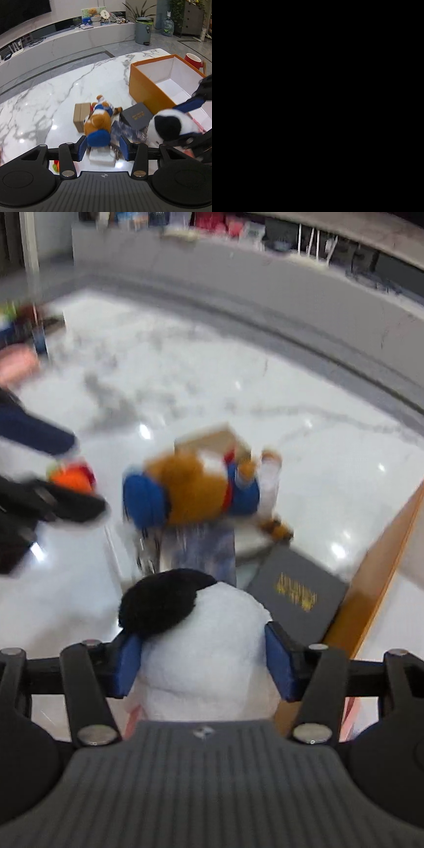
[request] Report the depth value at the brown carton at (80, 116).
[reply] 11.2 inches
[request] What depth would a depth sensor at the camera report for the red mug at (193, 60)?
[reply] 15.5 inches
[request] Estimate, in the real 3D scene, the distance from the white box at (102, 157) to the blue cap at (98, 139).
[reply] 2.5 inches
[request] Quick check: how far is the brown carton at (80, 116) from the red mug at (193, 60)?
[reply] 19.6 inches
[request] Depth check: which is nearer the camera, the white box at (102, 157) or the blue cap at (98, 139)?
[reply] the blue cap
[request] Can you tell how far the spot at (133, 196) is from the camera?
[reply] 1.6 inches
